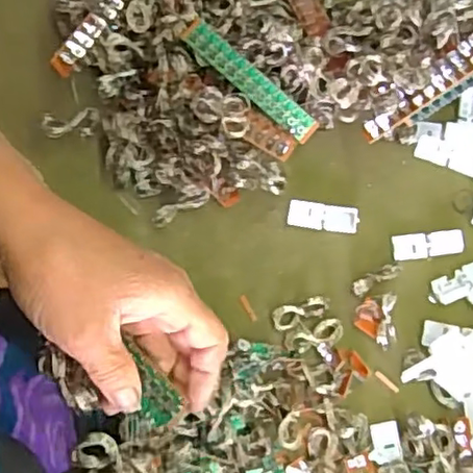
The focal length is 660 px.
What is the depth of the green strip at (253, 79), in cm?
52.7
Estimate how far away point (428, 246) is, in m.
0.524
